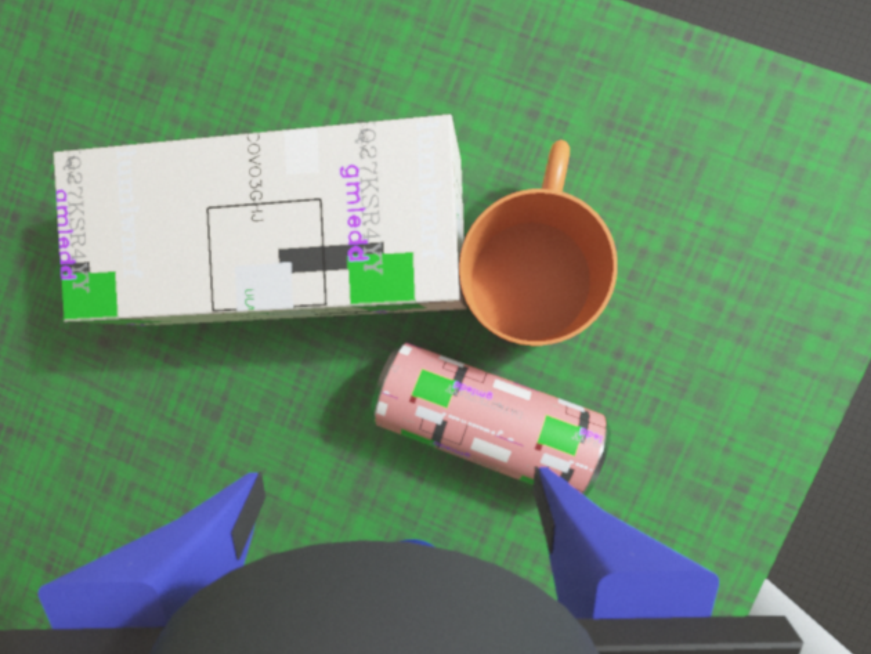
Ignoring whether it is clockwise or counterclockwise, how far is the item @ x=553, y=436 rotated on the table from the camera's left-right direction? 20 deg.
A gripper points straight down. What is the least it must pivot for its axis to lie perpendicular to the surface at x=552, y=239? 0 deg.
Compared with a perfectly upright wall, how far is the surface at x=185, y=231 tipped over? 90 deg.
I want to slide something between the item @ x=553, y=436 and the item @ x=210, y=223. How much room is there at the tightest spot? 0.8 inches.
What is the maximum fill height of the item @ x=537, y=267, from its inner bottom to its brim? 2.6 inches.
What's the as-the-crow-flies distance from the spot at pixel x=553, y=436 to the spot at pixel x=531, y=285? 3.9 inches.
